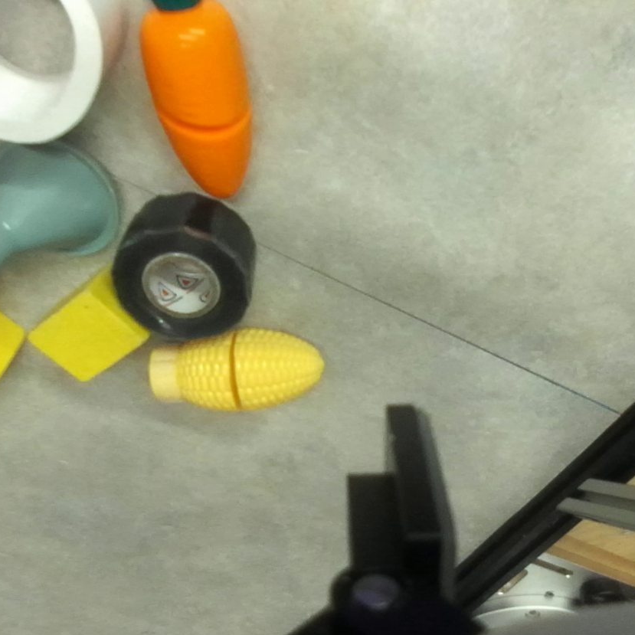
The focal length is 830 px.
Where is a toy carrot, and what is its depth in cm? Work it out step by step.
Pixel: (187, 38)
Endpoints: (154, 106), (247, 87)
Apparent size = √((247 − 154)² + (106 − 87)²) = 95 px
Actual size ≈ 3.3 cm
Distance from the camera = focal length × actual size / apparent size = 830 × 3.3 / 95 = 28.8 cm
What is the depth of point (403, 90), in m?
0.308
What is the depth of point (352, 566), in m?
0.113
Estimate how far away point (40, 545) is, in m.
0.504
